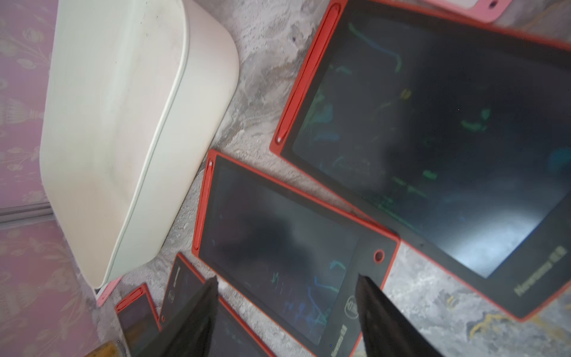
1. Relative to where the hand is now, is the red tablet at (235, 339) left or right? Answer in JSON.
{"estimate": "left"}
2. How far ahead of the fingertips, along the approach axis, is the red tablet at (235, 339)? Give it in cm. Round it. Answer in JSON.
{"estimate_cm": 8}
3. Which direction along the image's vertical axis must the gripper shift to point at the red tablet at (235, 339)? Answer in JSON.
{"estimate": "down"}
